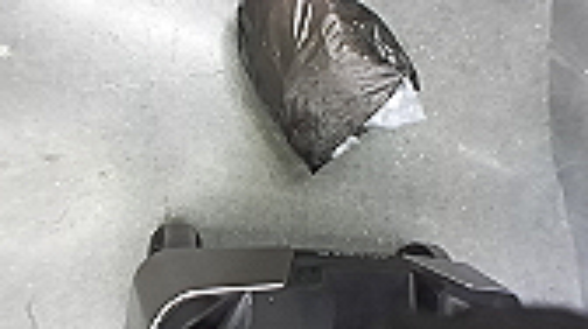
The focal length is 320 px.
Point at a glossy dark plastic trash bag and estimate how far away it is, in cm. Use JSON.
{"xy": [341, 75], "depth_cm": 49.1}
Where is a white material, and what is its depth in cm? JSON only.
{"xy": [404, 106], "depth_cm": 52.6}
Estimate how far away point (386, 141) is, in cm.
81.8
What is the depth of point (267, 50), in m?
0.526
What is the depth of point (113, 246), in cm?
58.7
